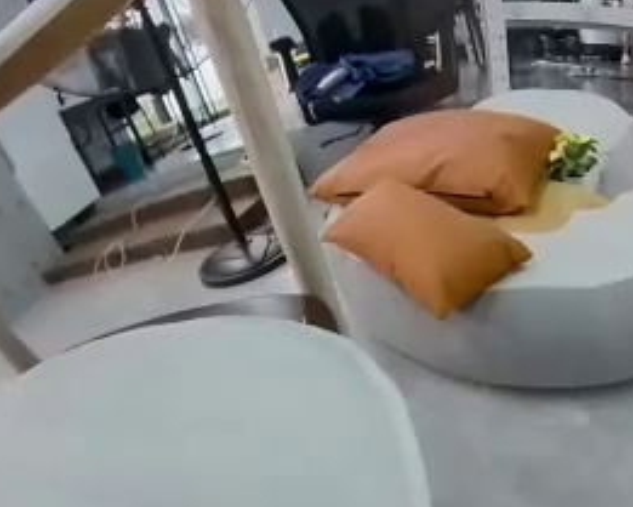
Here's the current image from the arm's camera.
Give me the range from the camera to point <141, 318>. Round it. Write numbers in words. One hundred forty-six centimetres.
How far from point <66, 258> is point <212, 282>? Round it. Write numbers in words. One hundred eighty-nine centimetres.
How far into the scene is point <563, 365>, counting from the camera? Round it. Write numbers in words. Fifty-two centimetres.
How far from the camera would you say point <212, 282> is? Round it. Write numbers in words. One hundred forty-five centimetres.
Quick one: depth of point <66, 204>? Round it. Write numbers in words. Two hundred eighty-seven centimetres.
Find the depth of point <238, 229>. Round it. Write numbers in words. One hundred fifty-four centimetres.
